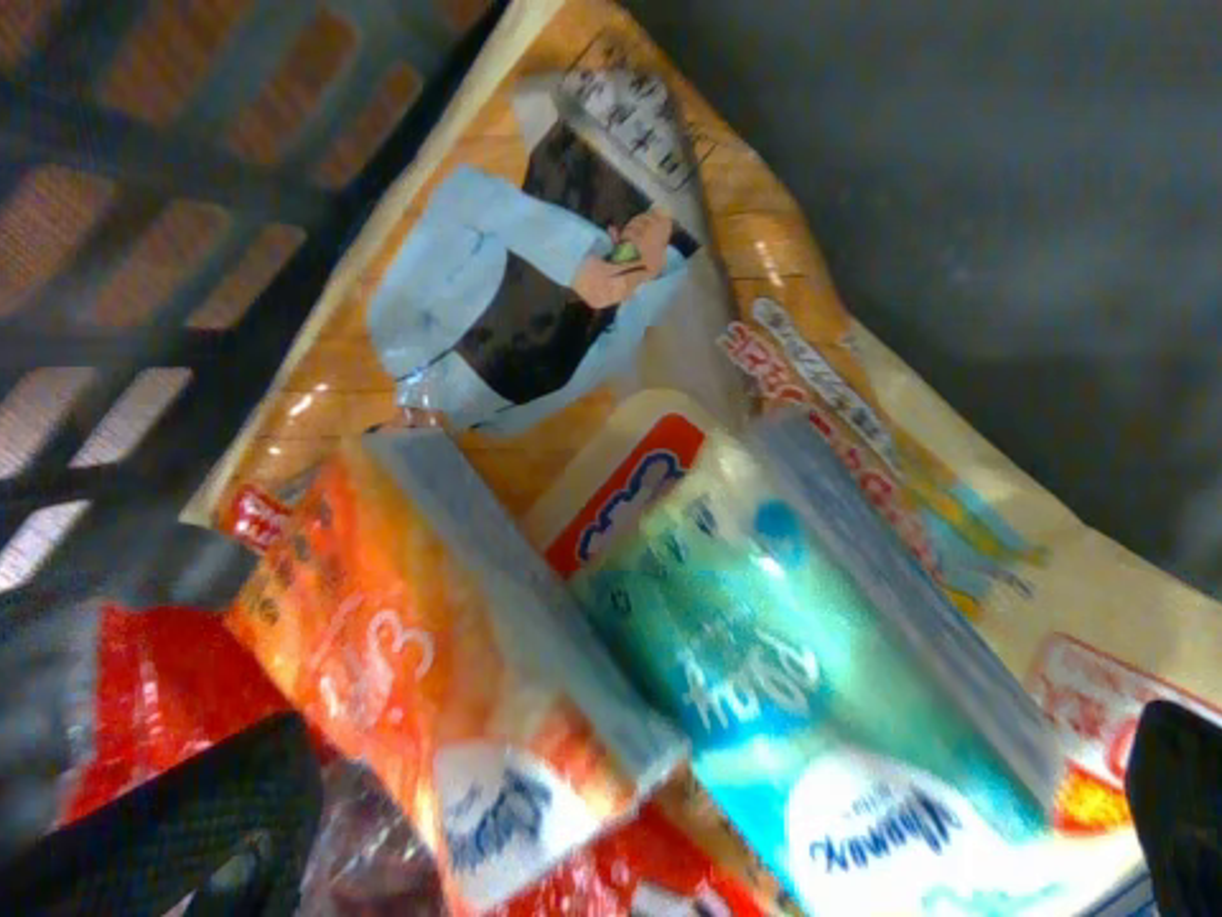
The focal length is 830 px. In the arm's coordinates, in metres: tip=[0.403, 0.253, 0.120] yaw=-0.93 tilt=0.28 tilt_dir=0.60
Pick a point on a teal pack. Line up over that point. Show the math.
Teal pack: pixel (790, 676)
Spot straight below the gripper: (721, 641)
Gap right in the picture ≈ 0.010 m
Gap up in the picture ≈ -0.005 m
Picture right, in the arm's axes = (cos(yaw), sin(yaw)) = (cos(-0.93), sin(-0.93)) = (0.598, -0.802)
Picture up, in the arm's axes = (-sin(yaw), cos(yaw)) = (0.802, 0.598)
Move = gap right × picture right + gap up × picture up = 0.010 × (0.598, -0.802) + (-0.005) × (0.802, 0.598) = (0.002, -0.011) m
Goal = tip + move = (0.403, 0.253) + (0.002, -0.011) = (0.405, 0.242) m
Length of the move = √(0.002² + (-0.011)²) = 0.011 m
Lined up already (within 0.02 m)? 0.011 < 0.02, so yes
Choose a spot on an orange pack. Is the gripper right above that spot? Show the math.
Orange pack: pixel (398, 635)
Spot straight below the gripper: (721, 641)
Gap right in the picture ≈ -0.049 m
Gap up in the picture ≈ 0.001 m
Picture right, in the arm's axes = (cos(yaw), sin(yaw)) = (cos(-0.93), sin(-0.93)) = (0.598, -0.802)
Picture up, in the arm's axes = (-sin(yaw), cos(yaw)) = (0.802, 0.598)
Move = gap right × picture right + gap up × picture up = -0.049 × (0.598, -0.802) + 0.001 × (0.802, 0.598) = (-0.029, 0.040) m
Goal = tip + move = (0.403, 0.253) + (-0.029, 0.040) = (0.374, 0.293) m
Length of the move = √((-0.029)² + 0.040²) = 0.049 m
Lined up (within 0.02 m)? 0.049 ≥ 0.02, so no
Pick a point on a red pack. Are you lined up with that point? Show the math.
Red pack: pixel (143, 701)
Spot straight below the gripper: (721, 641)
Gap right in the picture ≈ -0.103 m
Gap up in the picture ≈ -0.019 m
Picture right, in the arm's axes = (cos(yaw), sin(yaw)) = (cos(-0.93), sin(-0.93)) = (0.598, -0.802)
Picture up, in the arm's axes = (-sin(yaw), cos(yaw)) = (0.802, 0.598)
Move = gap right × picture right + gap up × picture up = -0.103 × (0.598, -0.802) + (-0.019) × (0.802, 0.598) = (-0.077, 0.071) m
Goal = tip + move = (0.403, 0.253) + (-0.077, 0.071) = (0.326, 0.324) m
Length of the move = √((-0.077)² + 0.071²) = 0.105 m
Lined up (within 0.02 m)? 0.105 ≥ 0.02, so no
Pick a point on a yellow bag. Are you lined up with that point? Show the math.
Yellow bag: pixel (551, 255)
Spot straight below the gripper: (721, 641)
Gap right in the picture ≈ -0.031 m
Gap up in the picture ≈ 0.059 m
Picture right, in the arm's axes = (cos(yaw), sin(yaw)) = (cos(-0.93), sin(-0.93)) = (0.598, -0.802)
Picture up, in the arm's axes = (-sin(yaw), cos(yaw)) = (0.802, 0.598)
Move = gap right × picture right + gap up × picture up = -0.031 × (0.598, -0.802) + 0.059 × (0.802, 0.598) = (0.029, 0.060) m
Goal = tip + move = (0.403, 0.253) + (0.029, 0.060) = (0.432, 0.313) m
Length of the move = √(0.029² + 0.060²) = 0.067 m
Lined up (within 0.02 m)? 0.067 ≥ 0.02, so no
